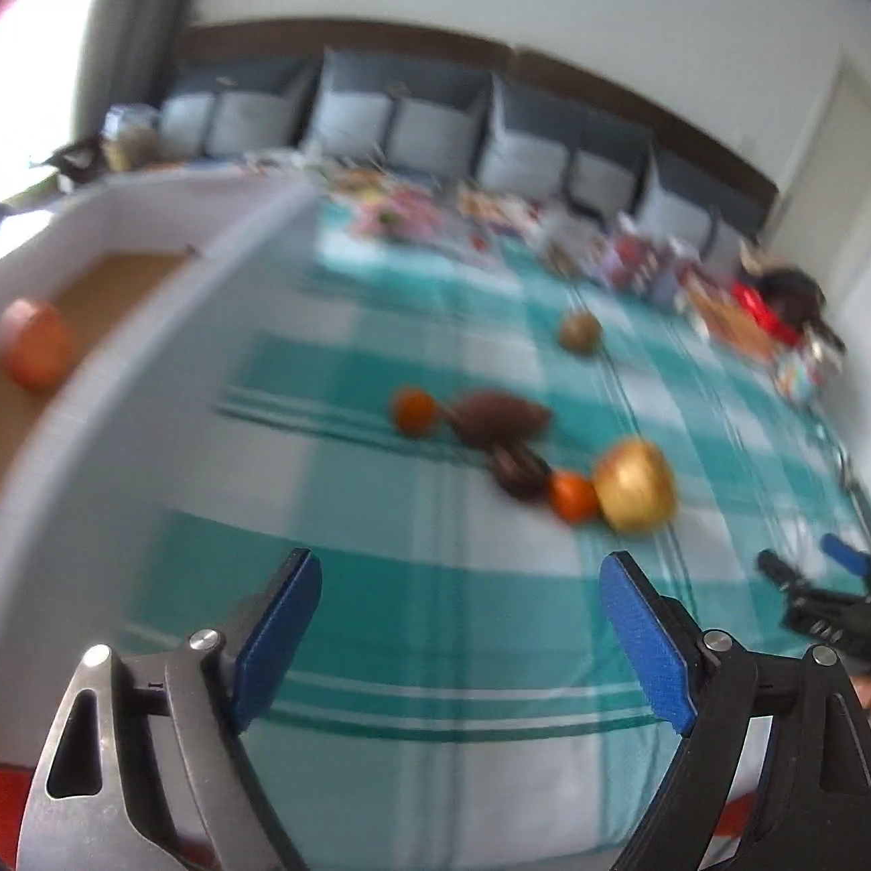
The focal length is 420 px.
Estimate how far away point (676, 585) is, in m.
0.255
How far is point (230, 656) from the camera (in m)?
0.063
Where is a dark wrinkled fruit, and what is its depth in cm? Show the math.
Pixel: (520, 473)
Endpoints: (492, 448), (545, 493)
Apparent size = sqrt((545 - 492)^2 + (493 - 448)^2) = 70 px
True size: about 4.6 cm
Depth = focal length * true size / apparent size = 420 * 4.6 / 70 = 27.6 cm
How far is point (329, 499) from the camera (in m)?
0.234
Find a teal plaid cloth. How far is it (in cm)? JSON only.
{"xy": [461, 712], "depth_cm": 17.2}
